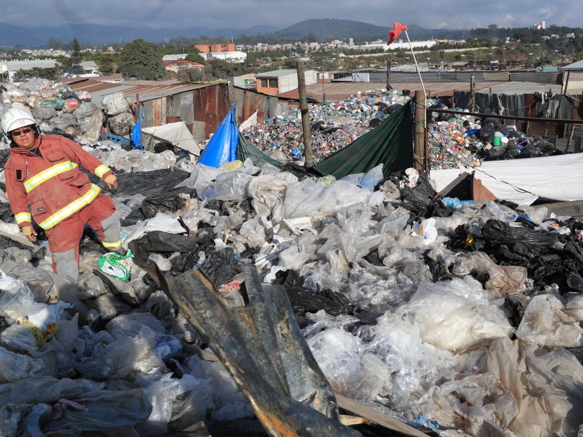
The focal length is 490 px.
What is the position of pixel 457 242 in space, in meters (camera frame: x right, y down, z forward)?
(1.40, 0.20, 4.21)

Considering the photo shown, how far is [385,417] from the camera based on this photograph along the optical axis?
2.11m

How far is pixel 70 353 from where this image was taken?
2.62 metres

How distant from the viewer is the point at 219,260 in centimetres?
415

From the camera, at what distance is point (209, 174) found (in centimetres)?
584

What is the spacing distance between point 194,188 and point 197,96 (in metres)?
9.95

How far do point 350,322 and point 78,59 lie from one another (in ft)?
204

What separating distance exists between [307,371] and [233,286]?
259 cm

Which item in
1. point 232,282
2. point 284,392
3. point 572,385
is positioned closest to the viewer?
point 284,392

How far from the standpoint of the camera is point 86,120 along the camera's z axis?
10.8 metres

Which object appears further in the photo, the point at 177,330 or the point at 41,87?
the point at 41,87

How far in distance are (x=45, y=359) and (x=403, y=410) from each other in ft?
5.97

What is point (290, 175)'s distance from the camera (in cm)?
529

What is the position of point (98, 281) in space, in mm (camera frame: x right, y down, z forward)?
(-1490, 488, 3763)

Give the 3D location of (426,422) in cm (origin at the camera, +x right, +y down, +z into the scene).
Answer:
(66, 100, 245)

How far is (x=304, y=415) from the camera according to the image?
1.11m

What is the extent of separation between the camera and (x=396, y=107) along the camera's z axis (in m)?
11.8

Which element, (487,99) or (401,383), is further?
(487,99)

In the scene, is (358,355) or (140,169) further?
(140,169)

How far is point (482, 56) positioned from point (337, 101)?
5561 centimetres

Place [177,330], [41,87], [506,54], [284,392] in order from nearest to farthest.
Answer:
[284,392] < [177,330] < [41,87] < [506,54]

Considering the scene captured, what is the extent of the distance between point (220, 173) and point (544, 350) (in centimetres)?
391

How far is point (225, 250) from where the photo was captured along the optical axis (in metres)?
4.26
